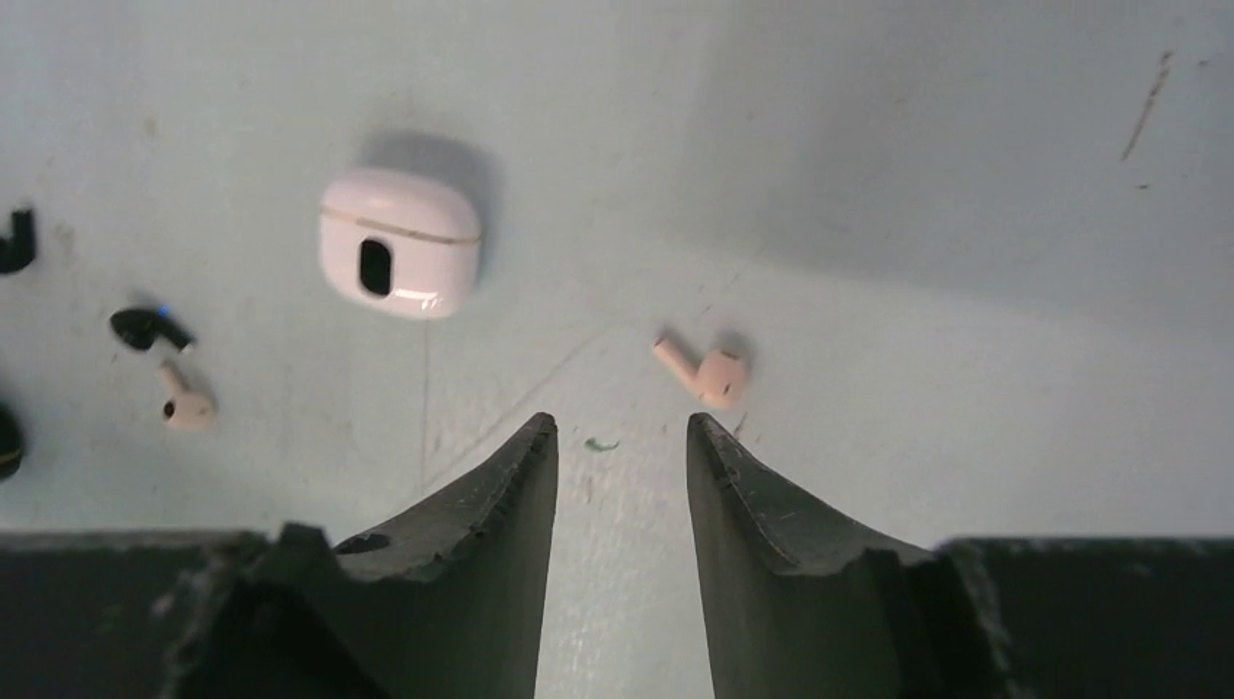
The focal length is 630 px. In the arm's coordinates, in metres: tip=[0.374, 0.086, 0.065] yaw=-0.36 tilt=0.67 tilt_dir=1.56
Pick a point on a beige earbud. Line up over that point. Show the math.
Beige earbud: pixel (713, 382)
Spot straight below the gripper: (667, 361)
Error right in the picture ~ 0.015 m
Error up in the picture ~ -0.006 m
Picture right, in the arm's axes = (cos(yaw), sin(yaw)) = (cos(-0.36), sin(-0.36)) = (0.936, -0.352)
Picture up, in the arm's axes = (-sin(yaw), cos(yaw)) = (0.352, 0.936)
Move = error right * picture right + error up * picture up = 0.015 * (0.936, -0.352) + (-0.006) * (0.352, 0.936) = (0.012, -0.011) m
New position = tip + move = (0.374, 0.086) + (0.012, -0.011) = (0.386, 0.075) m
Length of the move = sqrt(0.012**2 + (-0.011)**2) = 0.016 m
Lined up already (within 0.02 m)? 0.016 < 0.02, so yes
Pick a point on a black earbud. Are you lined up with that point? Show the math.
Black earbud: pixel (138, 324)
Spot straight below the gripper: (667, 361)
Error right in the picture ~ -0.215 m
Error up in the picture ~ 0.003 m
Picture right, in the arm's axes = (cos(yaw), sin(yaw)) = (cos(-0.36), sin(-0.36)) = (0.936, -0.352)
Picture up, in the arm's axes = (-sin(yaw), cos(yaw)) = (0.352, 0.936)
Move = error right * picture right + error up * picture up = -0.215 * (0.936, -0.352) + 0.003 * (0.352, 0.936) = (-0.200, 0.078) m
New position = tip + move = (0.374, 0.086) + (-0.200, 0.078) = (0.174, 0.164) m
Length of the move = sqrt((-0.200)**2 + 0.078**2) = 0.215 m
Lined up (within 0.02 m)? 0.215 >= 0.02, so no
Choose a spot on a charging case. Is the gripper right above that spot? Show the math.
Charging case: pixel (400, 224)
Spot straight below the gripper: (667, 361)
Error right in the picture ~ -0.078 m
Error up in the picture ~ 0.044 m
Picture right, in the arm's axes = (cos(yaw), sin(yaw)) = (cos(-0.36), sin(-0.36)) = (0.936, -0.352)
Picture up, in the arm's axes = (-sin(yaw), cos(yaw)) = (0.352, 0.936)
Move = error right * picture right + error up * picture up = -0.078 * (0.936, -0.352) + 0.044 * (0.352, 0.936) = (-0.058, 0.069) m
New position = tip + move = (0.374, 0.086) + (-0.058, 0.069) = (0.316, 0.155) m
Length of the move = sqrt((-0.058)**2 + 0.069**2) = 0.090 m
Lined up (within 0.02 m)? 0.090 >= 0.02, so no
